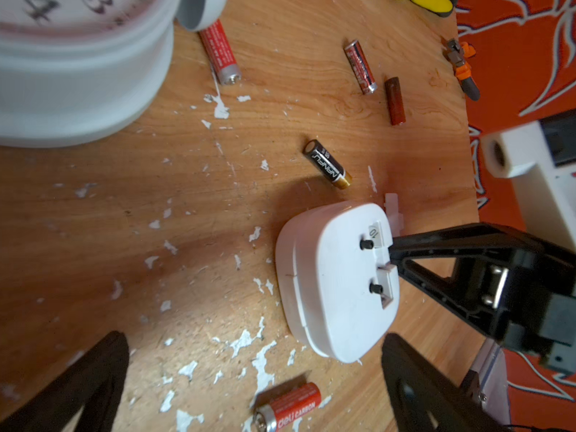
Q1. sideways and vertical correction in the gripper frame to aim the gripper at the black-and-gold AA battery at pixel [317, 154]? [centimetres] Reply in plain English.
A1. The alignment correction needed for the black-and-gold AA battery at pixel [317, 154] in the gripper's frame is 4.3 cm to the right and 3.9 cm up.

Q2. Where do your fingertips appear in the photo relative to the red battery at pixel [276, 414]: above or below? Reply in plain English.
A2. In the photo, the fingertips are above the red battery at pixel [276, 414].

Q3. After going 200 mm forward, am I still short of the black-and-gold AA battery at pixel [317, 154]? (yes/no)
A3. no

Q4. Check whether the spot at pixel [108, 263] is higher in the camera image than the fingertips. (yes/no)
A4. Yes.

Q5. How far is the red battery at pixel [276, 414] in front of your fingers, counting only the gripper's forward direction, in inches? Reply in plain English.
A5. Only counting the approach direction, the red battery at pixel [276, 414] is forward of the fingertip plane by 0.6 in.

